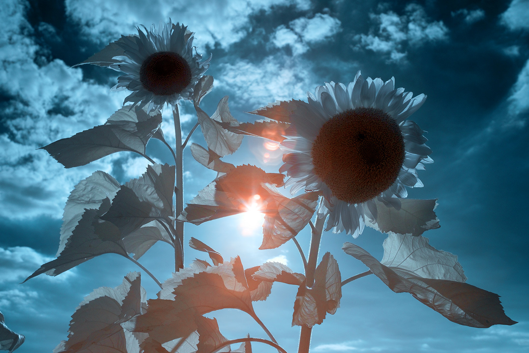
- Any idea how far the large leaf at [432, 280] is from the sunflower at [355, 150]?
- approximately 20.2 cm
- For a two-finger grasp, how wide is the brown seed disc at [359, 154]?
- approximately 13.1 cm
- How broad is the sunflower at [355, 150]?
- approximately 23.1 cm
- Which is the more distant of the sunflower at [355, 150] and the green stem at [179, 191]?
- the green stem
